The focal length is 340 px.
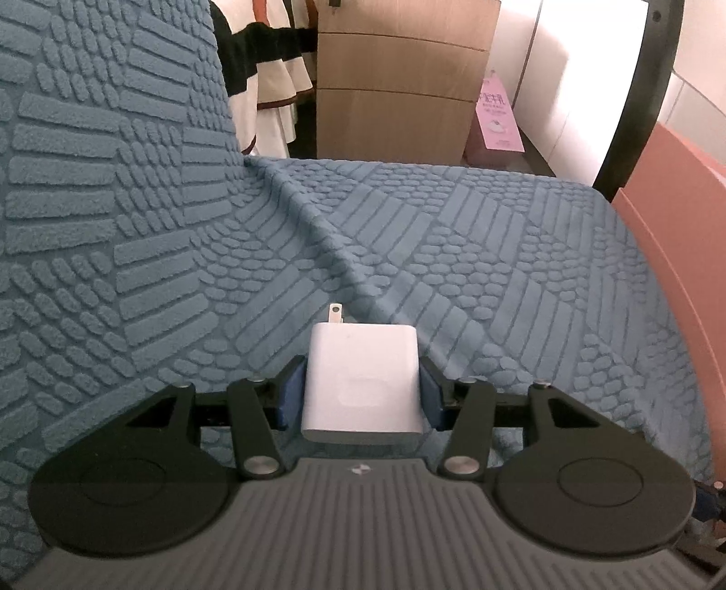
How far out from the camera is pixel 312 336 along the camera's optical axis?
0.144 metres

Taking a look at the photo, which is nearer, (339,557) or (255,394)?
(339,557)

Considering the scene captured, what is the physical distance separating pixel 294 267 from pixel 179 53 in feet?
0.527

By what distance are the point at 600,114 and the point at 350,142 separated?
70.5 centimetres

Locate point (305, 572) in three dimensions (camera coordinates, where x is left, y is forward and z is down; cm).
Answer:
(0.8, 3.5, 4.1)

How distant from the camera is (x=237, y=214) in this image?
0.235 m

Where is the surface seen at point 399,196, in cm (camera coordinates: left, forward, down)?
(-2.8, 25.8, -6.8)

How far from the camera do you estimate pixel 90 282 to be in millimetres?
113

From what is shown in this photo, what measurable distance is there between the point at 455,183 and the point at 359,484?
0.262 metres

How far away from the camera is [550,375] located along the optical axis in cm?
16.8

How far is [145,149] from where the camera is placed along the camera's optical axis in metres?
0.143

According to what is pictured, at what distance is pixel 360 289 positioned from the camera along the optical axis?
0.638 ft

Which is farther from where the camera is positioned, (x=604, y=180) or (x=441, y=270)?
(x=604, y=180)

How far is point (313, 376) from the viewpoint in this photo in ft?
0.431

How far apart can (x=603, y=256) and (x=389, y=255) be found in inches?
7.17

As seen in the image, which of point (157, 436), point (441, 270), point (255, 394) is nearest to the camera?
point (157, 436)

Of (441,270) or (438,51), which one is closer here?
(441,270)

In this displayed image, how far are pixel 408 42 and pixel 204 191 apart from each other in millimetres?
667

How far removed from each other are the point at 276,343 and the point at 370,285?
2.51 inches

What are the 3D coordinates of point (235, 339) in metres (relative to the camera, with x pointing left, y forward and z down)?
(0.070, 0.176, 0.030)

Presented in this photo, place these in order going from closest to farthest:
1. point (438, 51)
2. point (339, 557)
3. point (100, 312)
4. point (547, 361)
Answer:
point (339, 557) → point (100, 312) → point (547, 361) → point (438, 51)

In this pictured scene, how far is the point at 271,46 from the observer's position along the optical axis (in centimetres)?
43.2

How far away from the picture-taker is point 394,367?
5.30 inches
